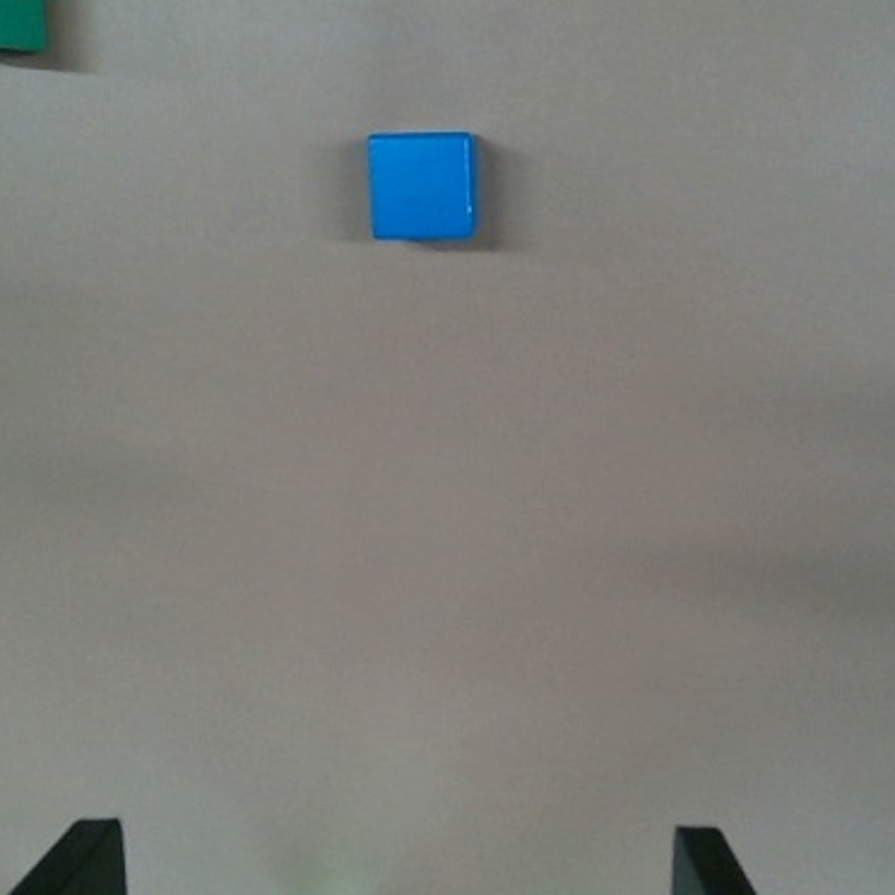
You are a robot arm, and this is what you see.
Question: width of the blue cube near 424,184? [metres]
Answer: 0.056 m

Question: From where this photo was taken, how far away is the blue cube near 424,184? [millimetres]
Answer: 455 mm

